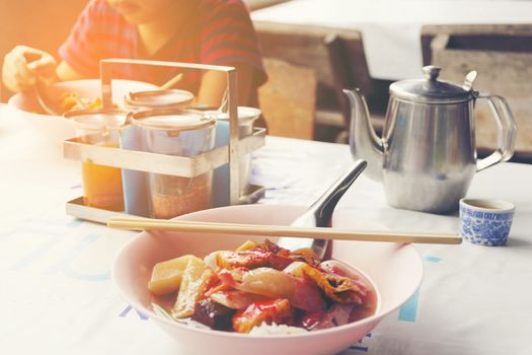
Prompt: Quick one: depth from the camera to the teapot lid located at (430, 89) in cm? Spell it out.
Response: Eighty-seven centimetres.

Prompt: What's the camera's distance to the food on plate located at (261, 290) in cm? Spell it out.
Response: Sixty-three centimetres.

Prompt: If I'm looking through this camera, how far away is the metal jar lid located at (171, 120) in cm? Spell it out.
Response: Eighty-two centimetres.

